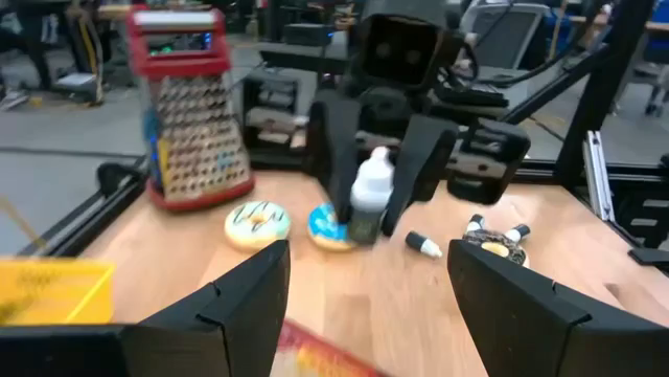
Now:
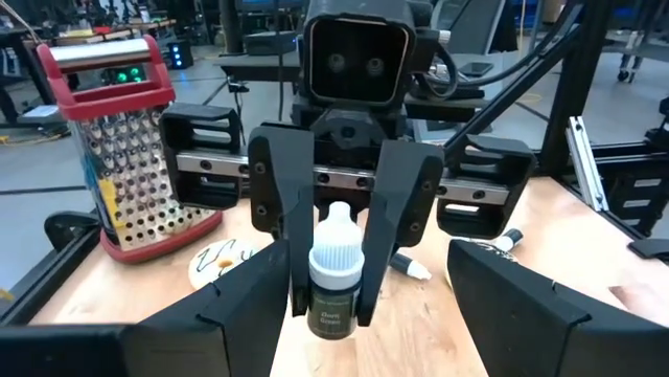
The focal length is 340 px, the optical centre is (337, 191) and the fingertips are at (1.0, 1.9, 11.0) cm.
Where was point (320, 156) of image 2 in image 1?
[361, 123]
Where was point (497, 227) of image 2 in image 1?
[493, 196]
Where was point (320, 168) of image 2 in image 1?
[360, 132]
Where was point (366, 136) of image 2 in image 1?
[399, 110]
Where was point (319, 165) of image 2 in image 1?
[359, 130]
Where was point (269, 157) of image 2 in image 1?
[324, 117]
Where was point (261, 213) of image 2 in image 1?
[311, 161]
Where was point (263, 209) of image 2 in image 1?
[313, 159]
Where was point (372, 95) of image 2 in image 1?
[408, 78]
